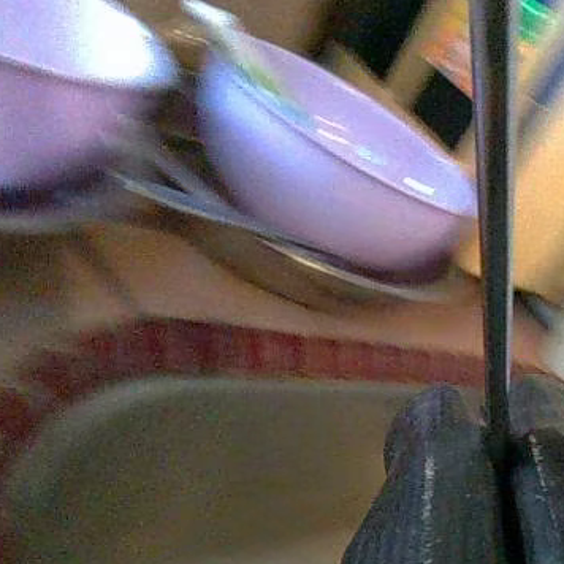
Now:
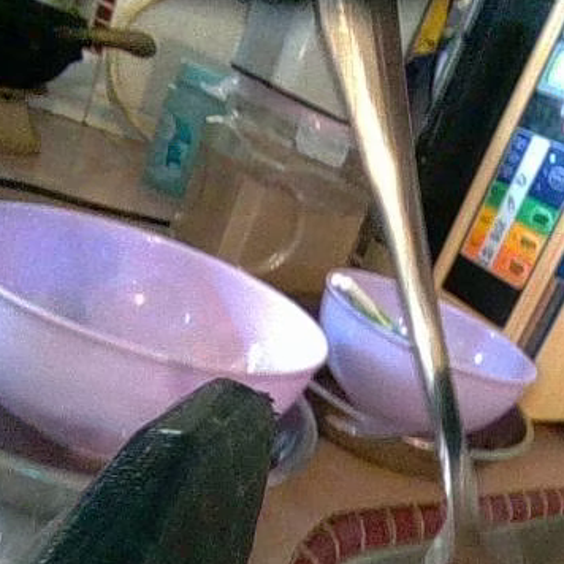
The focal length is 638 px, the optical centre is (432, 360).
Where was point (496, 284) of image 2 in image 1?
[459, 99]
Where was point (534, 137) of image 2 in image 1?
out of view
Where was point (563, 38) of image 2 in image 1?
out of view
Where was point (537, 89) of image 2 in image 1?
out of view
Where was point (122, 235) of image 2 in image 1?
out of view
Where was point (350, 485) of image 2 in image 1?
[187, 290]
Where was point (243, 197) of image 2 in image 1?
out of view
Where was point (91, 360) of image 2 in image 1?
out of view
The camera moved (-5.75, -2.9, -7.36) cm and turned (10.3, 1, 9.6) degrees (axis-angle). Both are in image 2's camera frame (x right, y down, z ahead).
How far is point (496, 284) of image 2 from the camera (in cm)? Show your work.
In image 1: (459, 99)
Lens distortion: small
Corrected for the turn = (459, 99) rotated by (-10.3, -1, -9.6) degrees = (414, 225)
Disparity in x = 414 - 496 = -82 px
Pixels from centre = 414 - 432 = -18 px
Depth = (focal length * move right - pixels from centre * move ahead) / disparity = (638 * (-5.75) - (-18) * (-7.36)) / (-82) = (-3668.5 - 132.48) / (-82) = -3800.98 / (-82) = 46.4 cm
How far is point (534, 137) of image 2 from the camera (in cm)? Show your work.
In image 1: out of view, so can't triangulate
Estimated depth: about 45.7 cm
